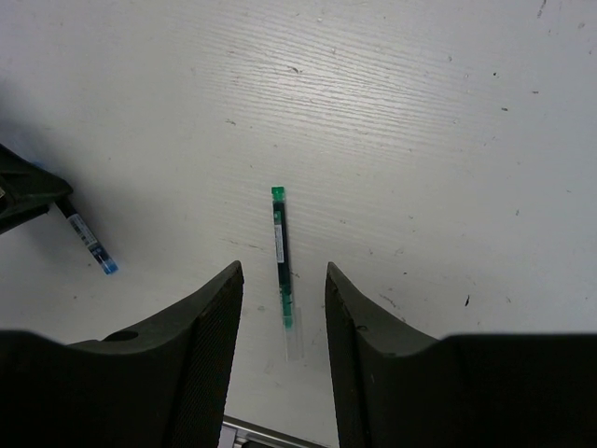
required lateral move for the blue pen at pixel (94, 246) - Left.
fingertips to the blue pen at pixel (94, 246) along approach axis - 10.0 cm.
